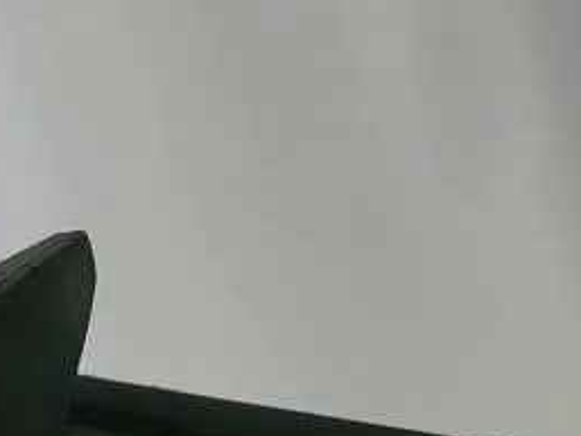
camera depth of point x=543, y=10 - 273mm
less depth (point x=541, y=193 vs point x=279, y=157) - point x=541, y=193
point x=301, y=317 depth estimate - 401mm
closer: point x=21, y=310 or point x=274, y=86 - point x=21, y=310
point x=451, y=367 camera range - 349mm
